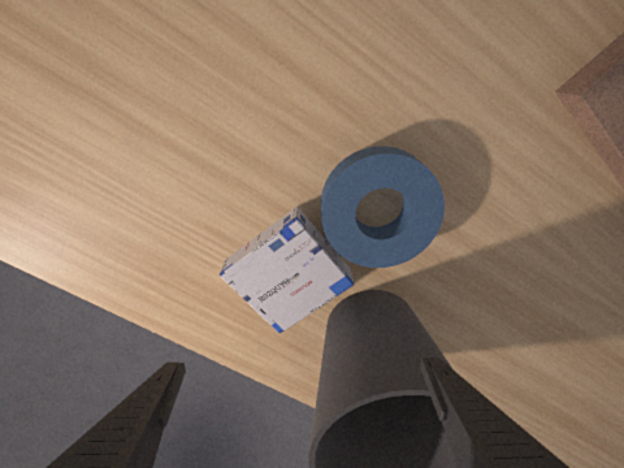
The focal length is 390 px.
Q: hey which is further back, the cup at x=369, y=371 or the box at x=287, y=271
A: the box
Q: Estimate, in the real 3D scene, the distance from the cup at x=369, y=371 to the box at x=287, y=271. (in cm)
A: 7.8 cm
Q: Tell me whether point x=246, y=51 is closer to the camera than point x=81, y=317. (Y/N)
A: Y
